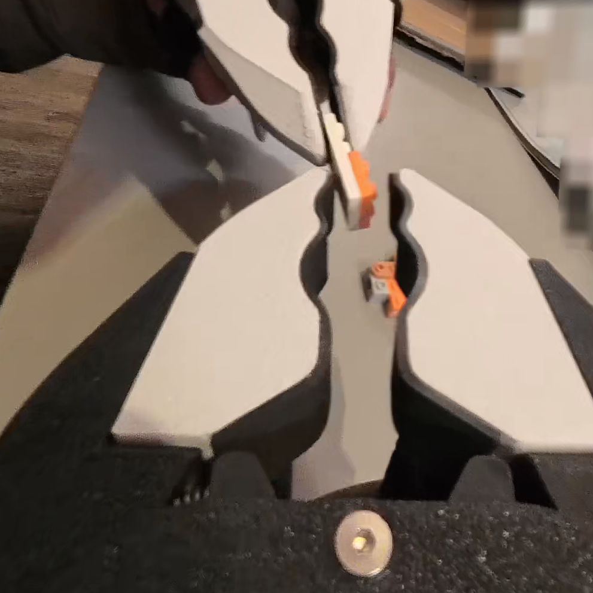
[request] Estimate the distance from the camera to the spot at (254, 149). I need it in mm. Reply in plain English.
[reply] Judging by eye, the spot at (254, 149) is 272 mm from the camera.
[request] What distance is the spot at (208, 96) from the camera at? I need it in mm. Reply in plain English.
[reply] The distance from the camera to the spot at (208, 96) is 171 mm.
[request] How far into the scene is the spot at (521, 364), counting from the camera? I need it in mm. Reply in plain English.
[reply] The picture puts the spot at (521, 364) at a depth of 73 mm.
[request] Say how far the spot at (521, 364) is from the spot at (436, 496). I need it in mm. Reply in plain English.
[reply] The distance of the spot at (521, 364) from the spot at (436, 496) is about 142 mm.
